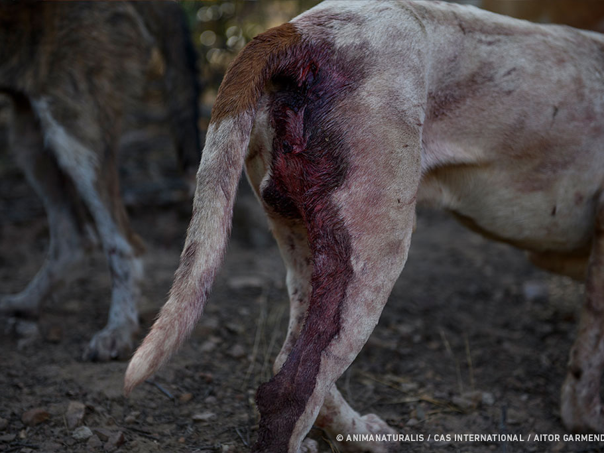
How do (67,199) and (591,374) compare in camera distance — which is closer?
(591,374)

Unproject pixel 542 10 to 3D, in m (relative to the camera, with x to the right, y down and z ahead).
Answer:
(2.23, -2.00, 5.33)

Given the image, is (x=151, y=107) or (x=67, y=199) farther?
(x=151, y=107)

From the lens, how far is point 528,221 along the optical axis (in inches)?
99.2

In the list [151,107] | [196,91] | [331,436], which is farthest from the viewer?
[151,107]

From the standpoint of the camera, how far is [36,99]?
3.18m

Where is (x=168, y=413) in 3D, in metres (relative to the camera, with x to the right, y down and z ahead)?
(-0.58, 0.82, 2.48)

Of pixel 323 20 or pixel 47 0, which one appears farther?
pixel 47 0

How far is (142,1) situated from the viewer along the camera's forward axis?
3513mm

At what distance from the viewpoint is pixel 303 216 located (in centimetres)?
194

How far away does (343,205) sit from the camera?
6.03 feet

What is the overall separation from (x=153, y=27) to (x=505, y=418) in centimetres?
302

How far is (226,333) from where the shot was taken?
10.7ft

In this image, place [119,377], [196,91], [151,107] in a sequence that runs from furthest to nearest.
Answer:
[151,107]
[196,91]
[119,377]

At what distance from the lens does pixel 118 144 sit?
3.43 meters

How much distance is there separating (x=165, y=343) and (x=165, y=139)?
4.37 metres

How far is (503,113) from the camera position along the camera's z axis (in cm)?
220

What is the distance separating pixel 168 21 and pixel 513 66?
91.9 inches

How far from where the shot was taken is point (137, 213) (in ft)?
15.7

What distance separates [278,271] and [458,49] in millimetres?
2465

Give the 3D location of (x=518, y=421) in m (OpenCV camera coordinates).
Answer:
(1.01, 0.91, 2.67)

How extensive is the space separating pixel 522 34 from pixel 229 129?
132cm

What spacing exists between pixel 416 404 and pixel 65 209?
8.19 feet
